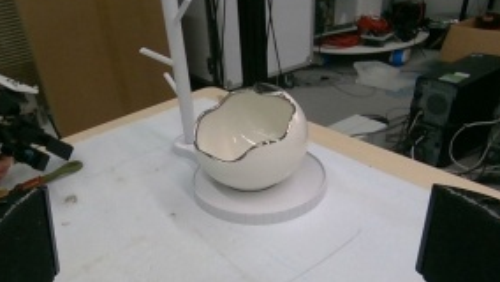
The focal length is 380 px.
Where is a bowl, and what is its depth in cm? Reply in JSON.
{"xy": [250, 129], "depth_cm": 48.8}
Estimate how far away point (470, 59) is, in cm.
154.8
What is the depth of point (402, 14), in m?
2.93
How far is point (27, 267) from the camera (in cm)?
7.6
